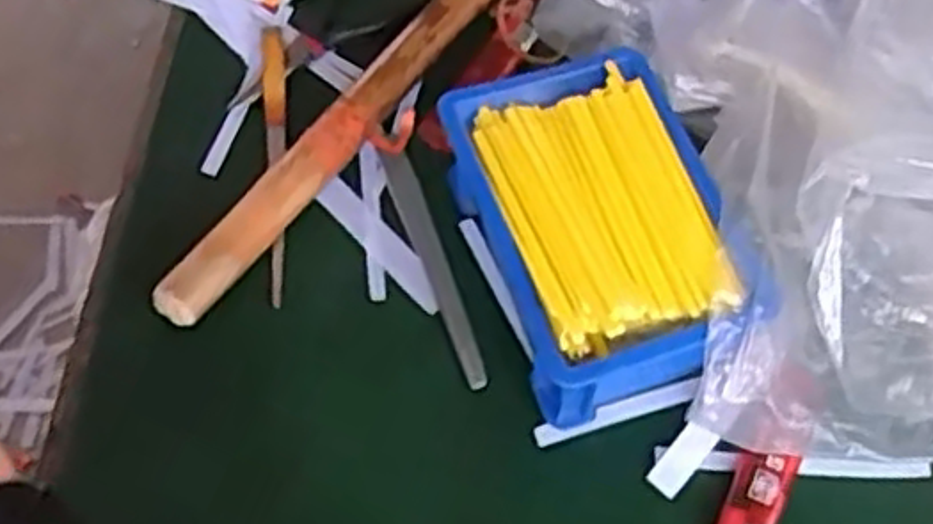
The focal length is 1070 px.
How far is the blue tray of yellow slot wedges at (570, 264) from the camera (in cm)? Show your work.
Opposite edges: (530, 73), (642, 405)
Physical size ~ 15.0 cm
Apparent size = sqrt((642 - 530)**2 + (405 - 73)**2) = 350 px
Depth = focal length * physical size / apparent size = 1070 * 15.0 / 350 = 45.9 cm
